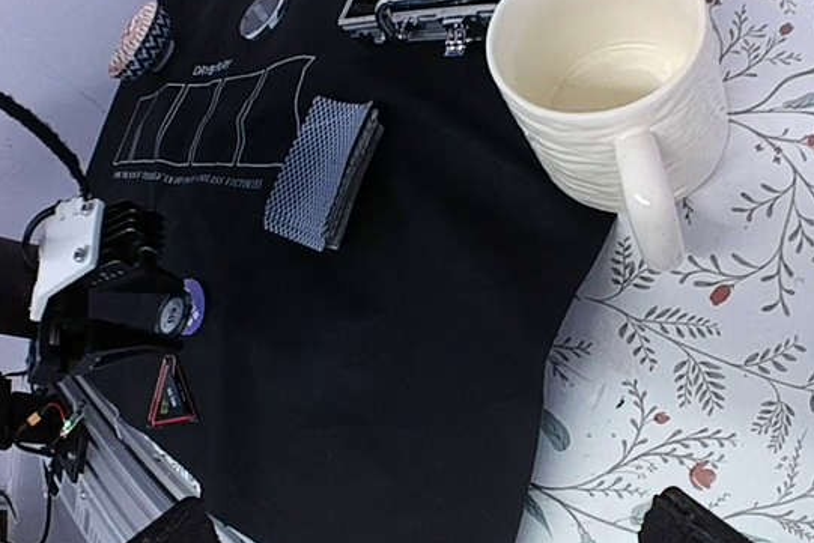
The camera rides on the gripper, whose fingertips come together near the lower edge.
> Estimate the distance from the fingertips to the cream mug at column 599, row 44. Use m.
0.231 m
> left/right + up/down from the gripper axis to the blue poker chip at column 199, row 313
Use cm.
left by 18.0 cm / down by 10.9 cm
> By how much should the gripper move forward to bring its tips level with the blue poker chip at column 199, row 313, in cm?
26.9 cm
